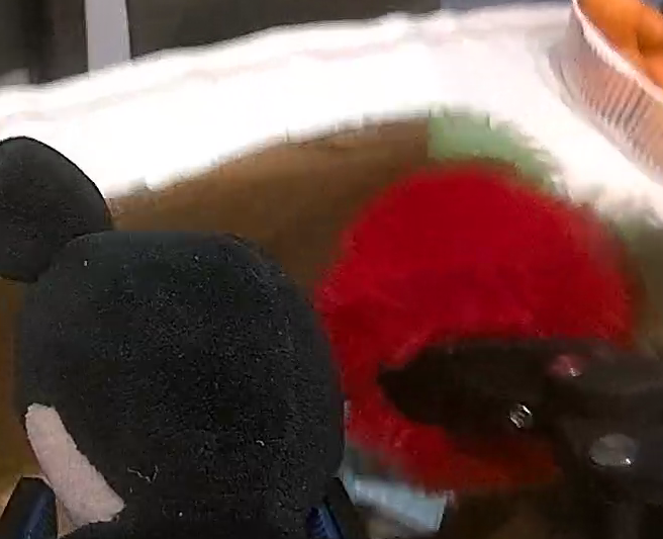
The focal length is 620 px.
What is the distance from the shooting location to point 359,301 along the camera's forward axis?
0.418ft

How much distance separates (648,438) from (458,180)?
75 mm

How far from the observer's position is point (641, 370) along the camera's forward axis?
88 millimetres

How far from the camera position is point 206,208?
172 mm

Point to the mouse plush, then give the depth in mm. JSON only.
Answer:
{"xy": [176, 418], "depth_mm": 87}

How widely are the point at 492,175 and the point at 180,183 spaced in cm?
8.1

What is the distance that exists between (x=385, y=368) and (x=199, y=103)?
343 mm

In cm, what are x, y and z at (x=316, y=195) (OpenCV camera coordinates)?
(-0.4, -2.4, 20.0)

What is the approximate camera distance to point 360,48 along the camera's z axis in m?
0.517

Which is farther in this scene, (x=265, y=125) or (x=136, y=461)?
(x=265, y=125)

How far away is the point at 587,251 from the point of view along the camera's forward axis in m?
0.123

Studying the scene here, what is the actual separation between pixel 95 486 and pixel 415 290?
71 mm

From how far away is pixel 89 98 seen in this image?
1.309 ft

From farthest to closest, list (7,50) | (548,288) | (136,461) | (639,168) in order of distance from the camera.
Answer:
(7,50) > (639,168) > (548,288) > (136,461)

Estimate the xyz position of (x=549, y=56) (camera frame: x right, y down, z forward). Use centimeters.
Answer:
(24.5, -22.9, 62.1)

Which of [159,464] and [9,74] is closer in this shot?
[159,464]

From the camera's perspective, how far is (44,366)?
0.086 metres

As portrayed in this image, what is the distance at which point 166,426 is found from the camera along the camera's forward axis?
0.282 ft
